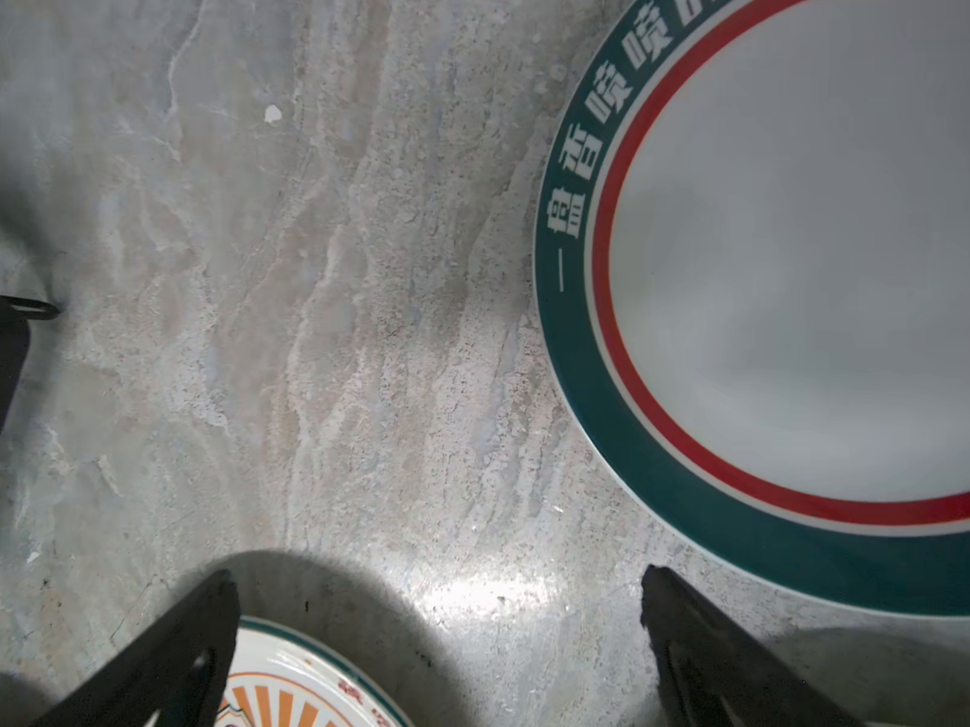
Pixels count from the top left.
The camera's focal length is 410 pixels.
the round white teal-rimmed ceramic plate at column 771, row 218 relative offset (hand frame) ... 4.7 inches to the right; 2.6 inches up; 3.5 inches forward.
